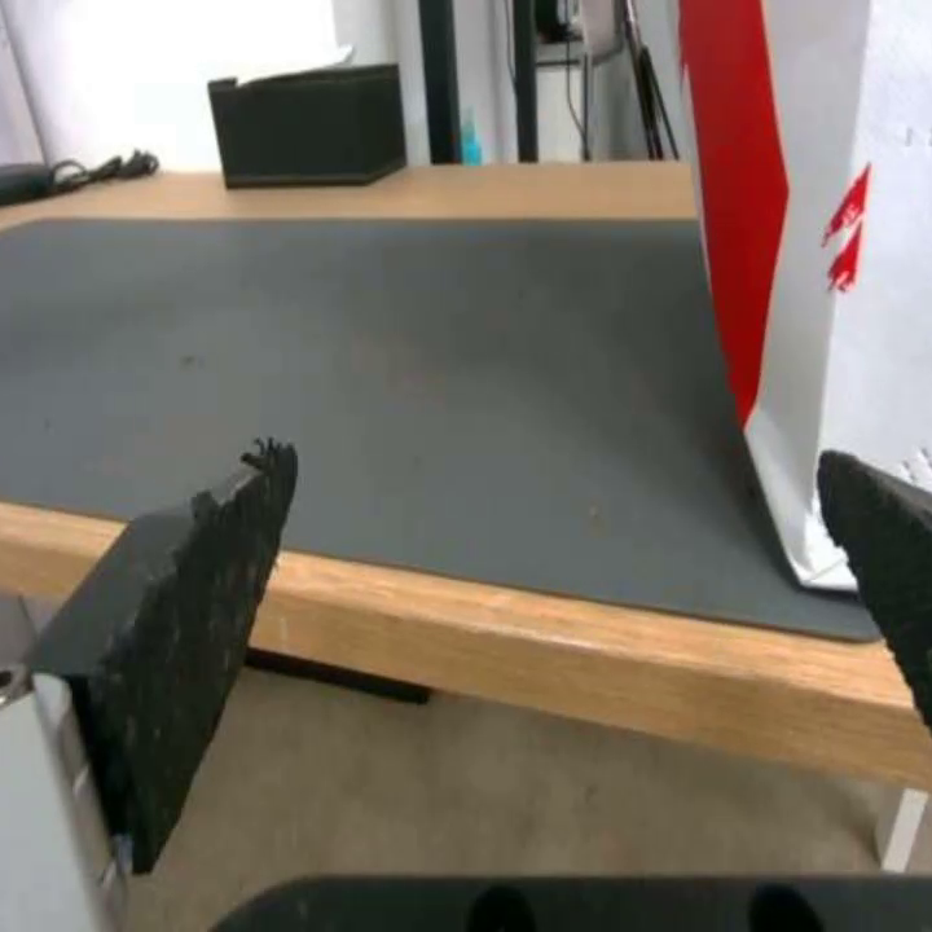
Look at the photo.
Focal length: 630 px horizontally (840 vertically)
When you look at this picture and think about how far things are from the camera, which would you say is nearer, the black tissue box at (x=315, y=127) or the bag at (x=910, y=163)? The bag
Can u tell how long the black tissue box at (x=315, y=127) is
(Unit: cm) 22.8 centimetres
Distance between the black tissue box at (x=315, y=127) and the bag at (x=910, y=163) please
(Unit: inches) 28.0 inches
